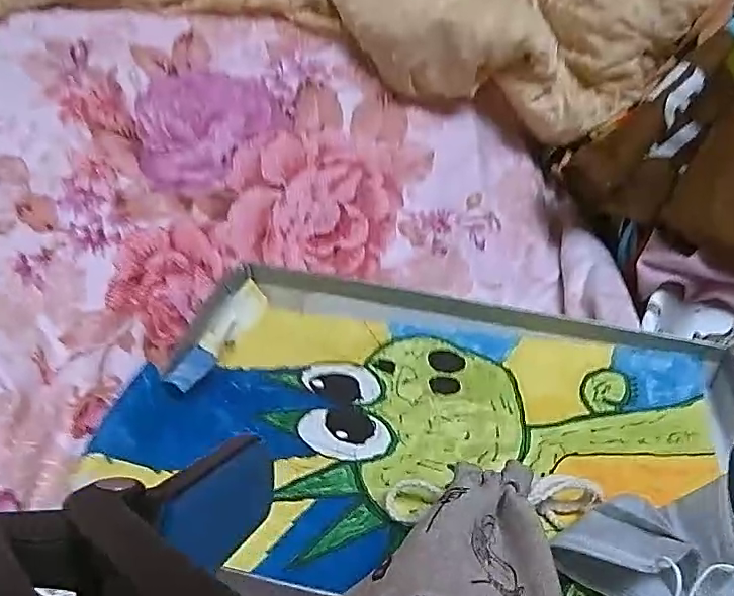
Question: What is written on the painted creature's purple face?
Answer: Its face is green, with no writing visible

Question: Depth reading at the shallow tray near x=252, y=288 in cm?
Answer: 51.6 cm

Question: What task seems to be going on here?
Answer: Possibly putting items into or taking them out of a shallow box

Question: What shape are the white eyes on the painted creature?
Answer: Round or oval

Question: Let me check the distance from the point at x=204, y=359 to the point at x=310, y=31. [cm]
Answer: 34.4 cm

